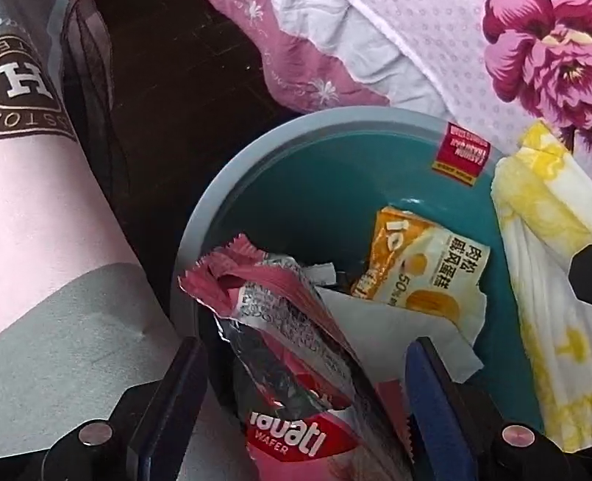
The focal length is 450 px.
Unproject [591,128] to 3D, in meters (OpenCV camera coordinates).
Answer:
(0.213, -0.081, 0.268)

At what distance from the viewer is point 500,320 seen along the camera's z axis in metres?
0.299

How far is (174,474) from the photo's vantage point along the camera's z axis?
0.269ft

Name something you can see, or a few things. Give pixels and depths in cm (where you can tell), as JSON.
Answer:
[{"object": "pink wafer wrapper", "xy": [307, 399]}, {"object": "teal bin", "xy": [241, 157], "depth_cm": 22.7}, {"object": "orange snack packet", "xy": [426, 267], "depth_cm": 30.2}]

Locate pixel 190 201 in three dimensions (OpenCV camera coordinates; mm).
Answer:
(-172, -64, 719)

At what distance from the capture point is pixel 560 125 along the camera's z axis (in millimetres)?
289

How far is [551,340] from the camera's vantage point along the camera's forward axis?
0.465 ft

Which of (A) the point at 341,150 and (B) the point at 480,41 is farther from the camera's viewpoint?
(B) the point at 480,41

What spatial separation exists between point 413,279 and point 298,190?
103 mm

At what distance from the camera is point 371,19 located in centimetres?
37.4

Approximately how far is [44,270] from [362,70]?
0.392 m

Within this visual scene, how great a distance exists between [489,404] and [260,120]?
0.747 m

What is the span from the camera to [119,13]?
878 millimetres

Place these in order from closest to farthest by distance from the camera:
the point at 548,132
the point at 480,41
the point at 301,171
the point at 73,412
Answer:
the point at 73,412, the point at 548,132, the point at 301,171, the point at 480,41

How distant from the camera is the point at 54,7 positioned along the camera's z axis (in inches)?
11.30

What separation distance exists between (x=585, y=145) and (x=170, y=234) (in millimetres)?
588

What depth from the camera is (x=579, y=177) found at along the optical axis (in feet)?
0.462

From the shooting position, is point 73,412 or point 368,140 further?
point 368,140
